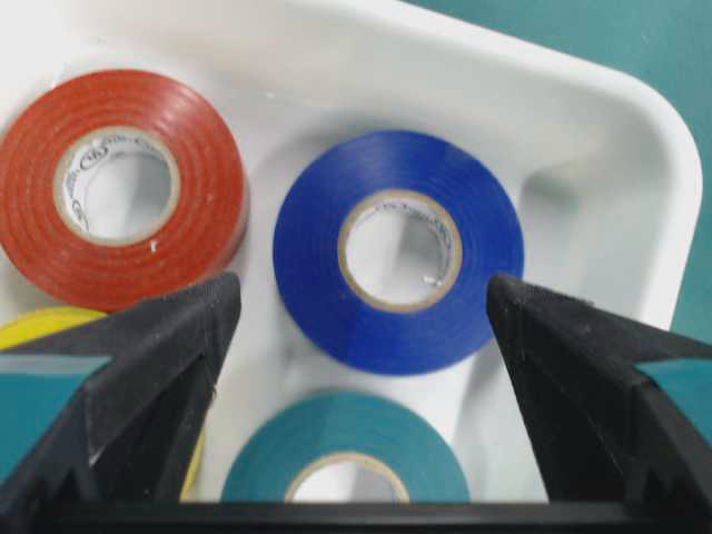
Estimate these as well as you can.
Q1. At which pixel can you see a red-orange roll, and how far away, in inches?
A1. (201, 213), 8 in

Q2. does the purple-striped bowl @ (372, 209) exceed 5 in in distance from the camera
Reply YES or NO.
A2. I don't see any purple-striped bowl in this image.

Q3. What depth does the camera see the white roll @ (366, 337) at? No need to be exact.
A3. There isn't a white roll in this view.

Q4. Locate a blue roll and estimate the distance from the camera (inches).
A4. (306, 261), 8 in

